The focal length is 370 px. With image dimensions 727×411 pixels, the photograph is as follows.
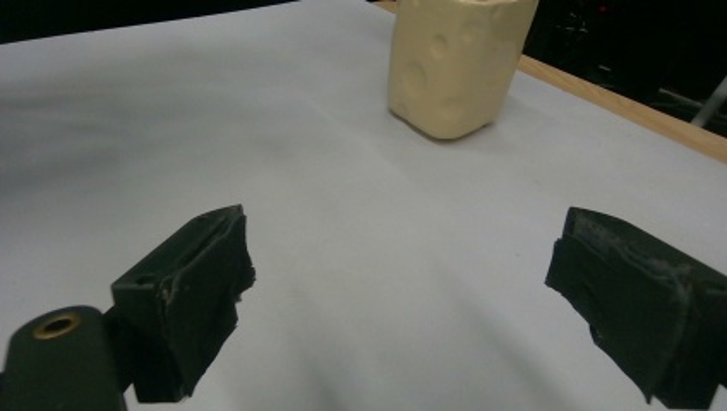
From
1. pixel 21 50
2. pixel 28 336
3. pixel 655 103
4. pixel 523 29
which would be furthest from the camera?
pixel 655 103

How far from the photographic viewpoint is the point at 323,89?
372 mm

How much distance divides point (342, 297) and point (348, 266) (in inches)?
0.83

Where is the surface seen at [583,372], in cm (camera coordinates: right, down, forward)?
(10.6, 8.1, 17.8)

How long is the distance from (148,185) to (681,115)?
6.422 feet

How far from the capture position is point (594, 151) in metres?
0.317

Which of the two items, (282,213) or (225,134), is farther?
(225,134)

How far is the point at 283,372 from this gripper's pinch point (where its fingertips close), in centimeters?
10.3

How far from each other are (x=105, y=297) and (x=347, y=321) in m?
0.128

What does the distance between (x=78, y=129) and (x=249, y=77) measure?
157mm

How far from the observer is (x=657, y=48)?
1.413 meters

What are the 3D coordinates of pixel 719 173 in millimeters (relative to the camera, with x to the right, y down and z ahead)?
(290, -25, 302)

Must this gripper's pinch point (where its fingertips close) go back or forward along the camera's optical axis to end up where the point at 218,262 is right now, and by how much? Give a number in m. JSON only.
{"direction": "back", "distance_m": 0.035}

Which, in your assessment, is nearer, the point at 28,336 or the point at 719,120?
the point at 28,336

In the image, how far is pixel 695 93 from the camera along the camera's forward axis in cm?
139.9

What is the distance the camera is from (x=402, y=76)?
303 millimetres

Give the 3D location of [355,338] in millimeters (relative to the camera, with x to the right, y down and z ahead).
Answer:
(-4, 67, 186)

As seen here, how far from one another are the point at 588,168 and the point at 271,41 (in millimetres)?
371

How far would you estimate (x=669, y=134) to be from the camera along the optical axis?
1.245ft

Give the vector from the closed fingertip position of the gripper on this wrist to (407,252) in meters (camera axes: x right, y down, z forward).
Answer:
(0.018, 0.022, 0.115)

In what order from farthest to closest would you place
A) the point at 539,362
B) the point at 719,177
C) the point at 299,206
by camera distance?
1. the point at 719,177
2. the point at 299,206
3. the point at 539,362

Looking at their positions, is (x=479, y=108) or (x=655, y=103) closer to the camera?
(x=479, y=108)

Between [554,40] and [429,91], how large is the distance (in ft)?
4.792

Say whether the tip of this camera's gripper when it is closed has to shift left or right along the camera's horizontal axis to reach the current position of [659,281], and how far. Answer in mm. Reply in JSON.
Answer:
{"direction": "right", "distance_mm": 43}

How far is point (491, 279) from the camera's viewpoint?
0.215 m

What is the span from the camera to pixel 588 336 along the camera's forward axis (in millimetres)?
192

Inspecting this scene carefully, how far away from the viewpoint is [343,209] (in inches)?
9.88
